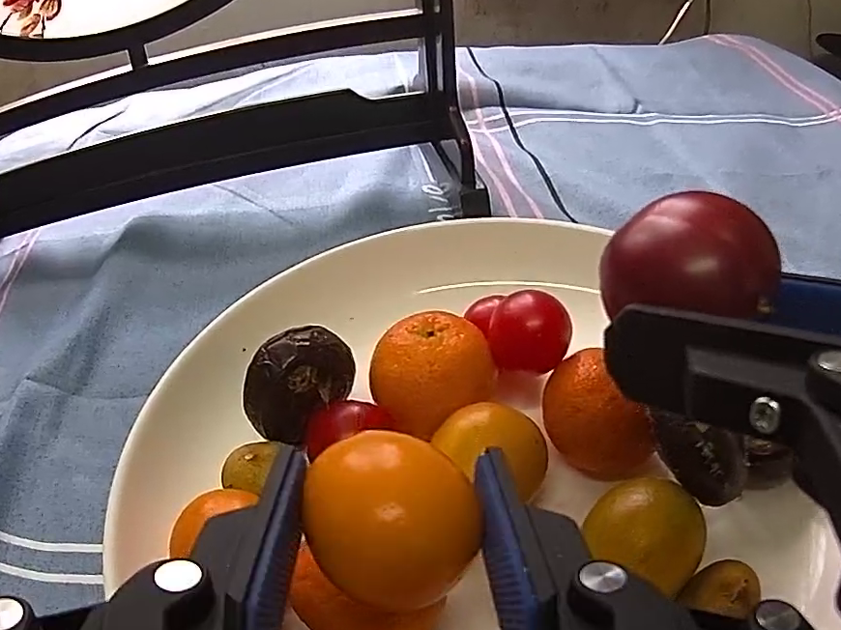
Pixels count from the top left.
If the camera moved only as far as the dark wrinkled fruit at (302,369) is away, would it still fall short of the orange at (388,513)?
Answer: no
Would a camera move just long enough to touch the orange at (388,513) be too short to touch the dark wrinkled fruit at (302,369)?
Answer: yes
